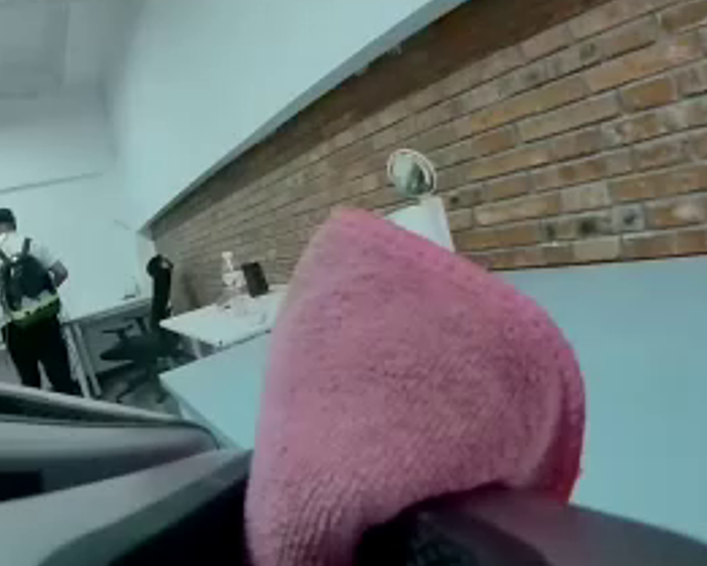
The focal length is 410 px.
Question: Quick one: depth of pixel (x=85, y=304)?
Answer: 3.214 meters

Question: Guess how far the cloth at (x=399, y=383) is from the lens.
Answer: 0.089 meters

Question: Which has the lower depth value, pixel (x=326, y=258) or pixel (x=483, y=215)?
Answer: pixel (x=326, y=258)

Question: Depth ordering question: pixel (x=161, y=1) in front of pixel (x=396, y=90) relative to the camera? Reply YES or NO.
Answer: NO

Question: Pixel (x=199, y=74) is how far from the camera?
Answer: 1.686 meters

